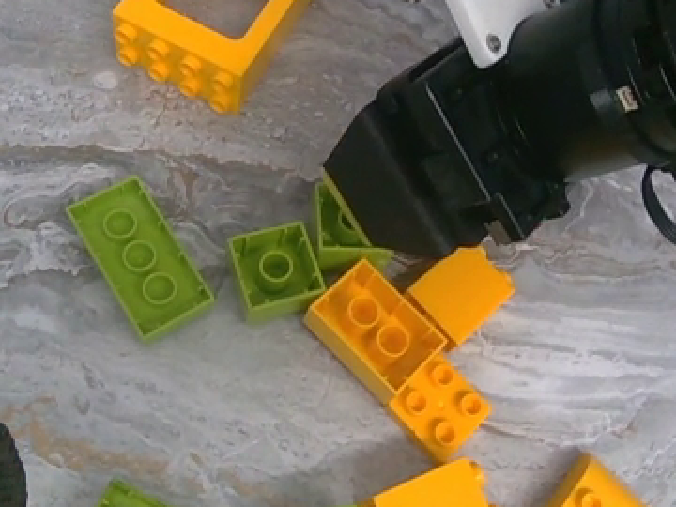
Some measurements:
the spot at (46,417) camera range (inches)	11.0
the spot at (237,55) distance to camera (inches)	12.5
the spot at (325,233) distance to camera (inches)	12.2
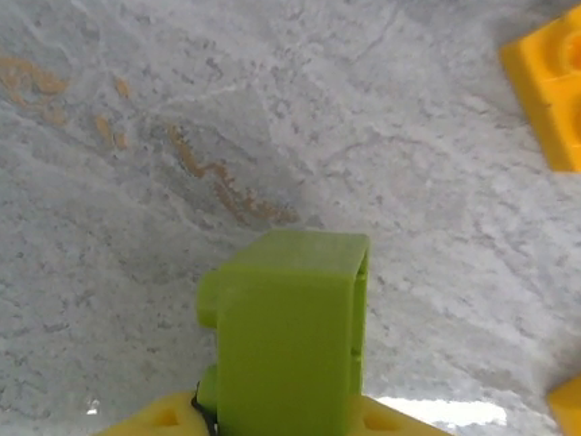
the spot at (6,232) camera range (inches)	4.2
the spot at (260,155) distance to camera (inches)	4.5
the spot at (427,244) distance to camera (inches)	4.8
